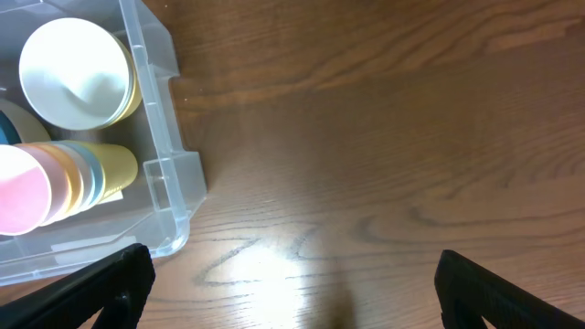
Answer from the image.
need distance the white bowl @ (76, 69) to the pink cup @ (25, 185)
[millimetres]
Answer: About 167 mm
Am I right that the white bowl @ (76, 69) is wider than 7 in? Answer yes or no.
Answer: No
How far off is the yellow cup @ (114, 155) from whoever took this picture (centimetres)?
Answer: About 34.6 cm
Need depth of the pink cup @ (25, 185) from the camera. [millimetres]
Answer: About 242 mm
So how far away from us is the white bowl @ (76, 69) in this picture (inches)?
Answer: About 13.6 in
